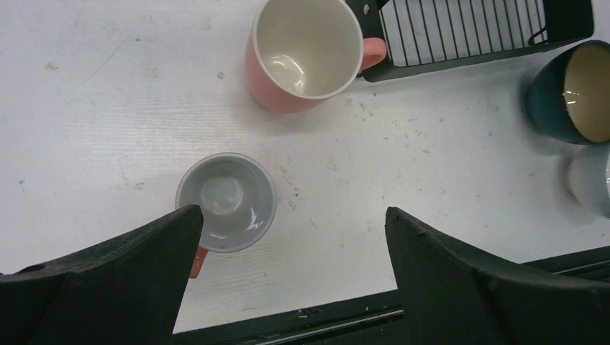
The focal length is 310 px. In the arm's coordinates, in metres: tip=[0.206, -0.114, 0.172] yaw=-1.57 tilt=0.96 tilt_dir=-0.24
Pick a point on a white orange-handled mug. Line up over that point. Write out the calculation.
White orange-handled mug: pixel (226, 201)
Spot straight below the gripper: (258, 202)
Gap right in the image ≈ -0.018 m
Gap up in the image ≈ -0.002 m
Image right, in the arm's axes = (cos(yaw), sin(yaw)) = (cos(-1.57), sin(-1.57)) = (0.001, -1.000)
Image up, in the arm's axes = (-sin(yaw), cos(yaw)) = (1.000, 0.001)
Move = gap right × image right + gap up × image up = -0.018 × (0.001, -1.000) + (-0.002) × (1.000, 0.001) = (-0.002, 0.018) m
Target = tip + move = (0.206, -0.114) + (-0.002, 0.018) = (0.204, -0.096) m
Length of the move = √((-0.002)² + 0.018²) = 0.018 m
Lined up to begin with (within 0.02 m)? 0.018 < 0.02, so yes
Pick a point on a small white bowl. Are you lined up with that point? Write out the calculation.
Small white bowl: pixel (594, 180)
Spot straight below the gripper: (258, 202)
Gap right in the image ≈ 0.422 m
Gap up in the image ≈ 0.024 m
Image right, in the arm's axes = (cos(yaw), sin(yaw)) = (cos(-1.57), sin(-1.57)) = (0.001, -1.000)
Image up, in the arm's axes = (-sin(yaw), cos(yaw)) = (1.000, 0.001)
Move = gap right × image right + gap up × image up = 0.422 × (0.001, -1.000) + 0.024 × (1.000, 0.001) = (0.024, -0.422) m
Target = tip + move = (0.206, -0.114) + (0.024, -0.422) = (0.230, -0.536) m
Length of the move = √(0.024² + (-0.422)²) = 0.423 m
Lined up (within 0.02 m)? 0.423 ≥ 0.02, so no
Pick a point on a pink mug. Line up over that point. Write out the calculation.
Pink mug: pixel (306, 47)
Spot straight below the gripper: (258, 202)
Gap right in the image ≈ 0.047 m
Gap up in the image ≈ 0.139 m
Image right, in the arm's axes = (cos(yaw), sin(yaw)) = (cos(-1.57), sin(-1.57)) = (0.001, -1.000)
Image up, in the arm's axes = (-sin(yaw), cos(yaw)) = (1.000, 0.001)
Move = gap right × image right + gap up × image up = 0.047 × (0.001, -1.000) + 0.139 × (1.000, 0.001) = (0.139, -0.047) m
Target = tip + move = (0.206, -0.114) + (0.139, -0.047) = (0.345, -0.161) m
Length of the move = √(0.139² + (-0.047)²) = 0.147 m
Lined up to begin with (within 0.02 m)? 0.147 ≥ 0.02, so no
